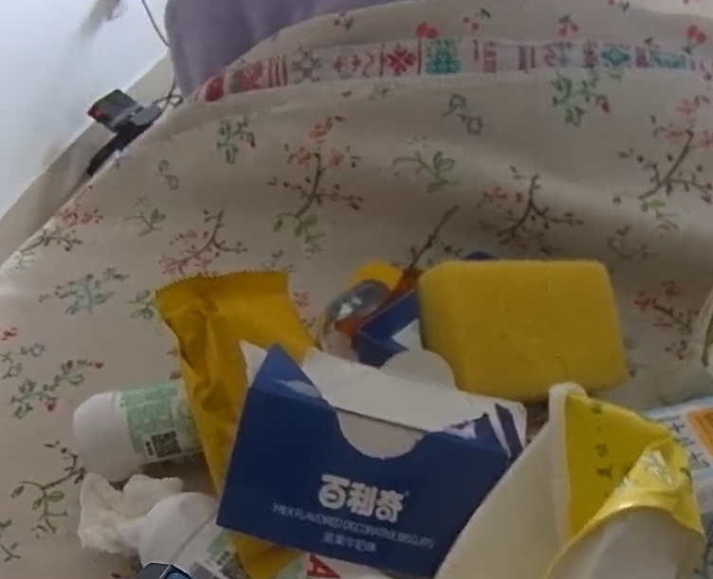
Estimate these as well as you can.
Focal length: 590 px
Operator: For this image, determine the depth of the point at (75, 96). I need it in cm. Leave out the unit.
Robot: 104.6
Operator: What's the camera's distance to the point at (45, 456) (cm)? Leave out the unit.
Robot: 26.9
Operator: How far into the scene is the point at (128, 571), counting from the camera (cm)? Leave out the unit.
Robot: 21.7
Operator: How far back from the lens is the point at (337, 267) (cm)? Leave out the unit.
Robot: 36.8
